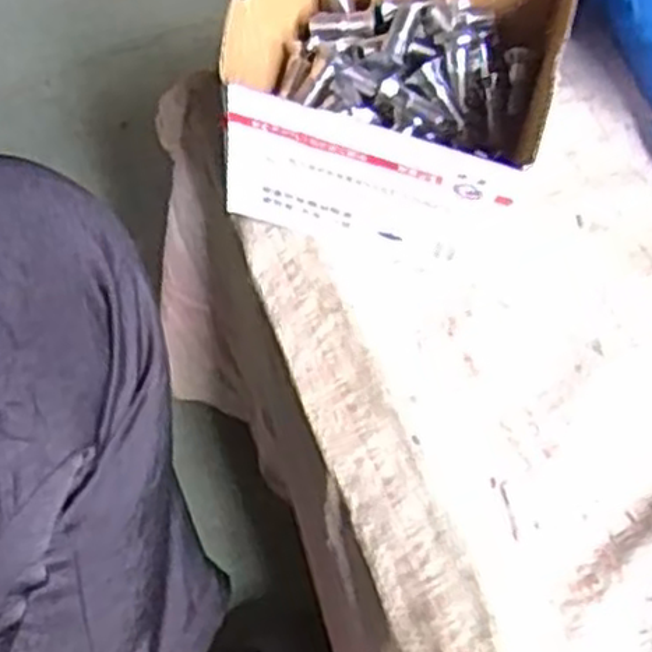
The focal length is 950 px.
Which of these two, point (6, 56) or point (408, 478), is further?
point (6, 56)

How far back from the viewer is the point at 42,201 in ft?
1.163

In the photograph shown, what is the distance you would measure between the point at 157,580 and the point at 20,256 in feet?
0.549

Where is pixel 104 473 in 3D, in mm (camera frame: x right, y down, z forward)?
(-90, 60, 381)

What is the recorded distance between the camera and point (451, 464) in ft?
1.291

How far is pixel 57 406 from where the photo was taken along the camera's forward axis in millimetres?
344

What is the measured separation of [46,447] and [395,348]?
0.156m

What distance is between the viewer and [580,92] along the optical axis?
51.2cm

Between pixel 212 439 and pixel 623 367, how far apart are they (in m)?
0.368

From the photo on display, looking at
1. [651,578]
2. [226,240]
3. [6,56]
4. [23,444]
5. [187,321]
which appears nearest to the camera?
[23,444]

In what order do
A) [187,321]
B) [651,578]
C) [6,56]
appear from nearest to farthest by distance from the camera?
[651,578] → [187,321] → [6,56]

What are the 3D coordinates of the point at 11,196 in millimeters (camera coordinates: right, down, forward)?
(-119, -49, 351)

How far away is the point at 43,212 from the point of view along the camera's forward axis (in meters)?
0.353

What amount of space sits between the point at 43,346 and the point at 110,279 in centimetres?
4.2

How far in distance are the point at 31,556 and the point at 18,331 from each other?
0.088 meters

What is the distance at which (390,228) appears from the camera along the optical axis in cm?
42.5

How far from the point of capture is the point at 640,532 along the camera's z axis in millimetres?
386

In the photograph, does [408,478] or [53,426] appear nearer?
[53,426]

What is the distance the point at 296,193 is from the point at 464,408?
0.121 m

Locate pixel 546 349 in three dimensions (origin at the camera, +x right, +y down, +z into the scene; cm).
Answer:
(9.8, 1.0, 42.9)

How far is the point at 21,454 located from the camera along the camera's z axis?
33.8 centimetres

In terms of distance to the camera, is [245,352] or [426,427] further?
[245,352]

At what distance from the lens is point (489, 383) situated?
418 mm
